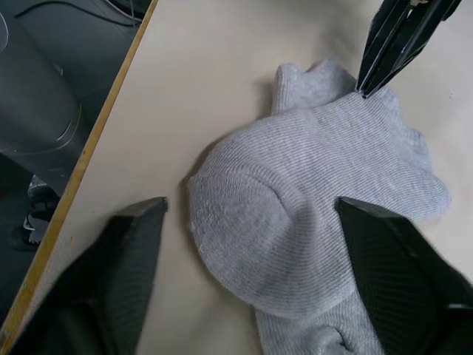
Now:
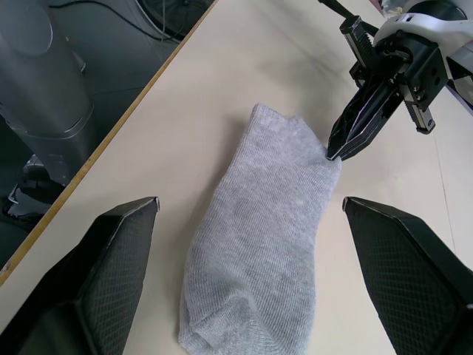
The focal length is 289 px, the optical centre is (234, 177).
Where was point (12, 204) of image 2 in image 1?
[30, 232]
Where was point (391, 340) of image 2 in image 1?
on the gripper
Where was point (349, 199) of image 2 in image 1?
on the gripper
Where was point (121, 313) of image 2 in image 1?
on the gripper
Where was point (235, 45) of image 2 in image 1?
out of view
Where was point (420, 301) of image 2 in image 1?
on the gripper
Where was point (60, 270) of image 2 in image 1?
on the gripper
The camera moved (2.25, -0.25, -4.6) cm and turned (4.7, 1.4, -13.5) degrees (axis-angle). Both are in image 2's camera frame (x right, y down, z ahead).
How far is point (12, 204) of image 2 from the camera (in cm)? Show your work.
Match in image 1: (30, 232)
Lens distortion: small
Corrected for the turn = (30, 232) rotated by (-4.7, -1.4, 13.5) degrees = (6, 206)
Disparity in x = 6 - 12 = -6 px, too small to triangulate
Estimated depth ≈ 63.3 cm
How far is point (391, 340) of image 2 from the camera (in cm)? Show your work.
Match in image 1: it moves with the camera, so can't triangulate
Estimated depth ≈ 7.4 cm
